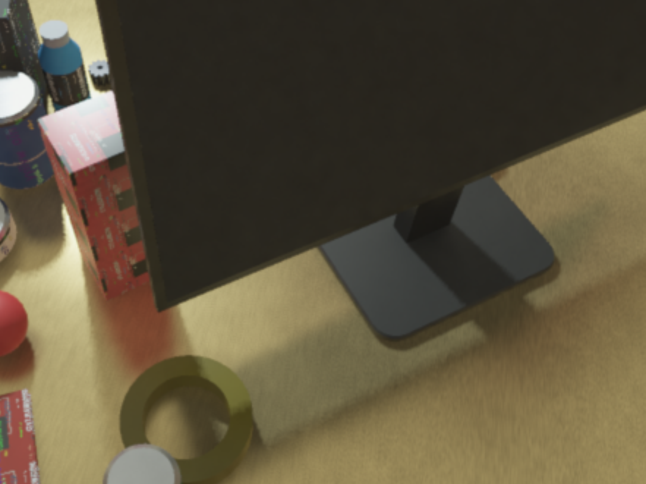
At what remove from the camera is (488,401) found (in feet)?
2.288

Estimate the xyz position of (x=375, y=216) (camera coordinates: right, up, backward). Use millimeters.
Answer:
(47, 23, -677)

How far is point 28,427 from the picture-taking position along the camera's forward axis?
2.066 ft

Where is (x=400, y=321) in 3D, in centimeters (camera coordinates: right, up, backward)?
(7.5, -7.7, -72.5)

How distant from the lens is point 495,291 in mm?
755

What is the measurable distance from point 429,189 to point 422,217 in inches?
2.57

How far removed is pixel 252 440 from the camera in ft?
2.146

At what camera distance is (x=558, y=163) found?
0.875 m

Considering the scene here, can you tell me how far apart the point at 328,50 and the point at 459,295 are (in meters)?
0.351

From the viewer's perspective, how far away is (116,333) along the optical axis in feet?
2.298

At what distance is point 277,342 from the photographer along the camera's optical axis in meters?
0.711

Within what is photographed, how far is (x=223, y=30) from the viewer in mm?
414

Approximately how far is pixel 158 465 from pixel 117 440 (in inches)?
6.24

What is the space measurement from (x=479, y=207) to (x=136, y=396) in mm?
412
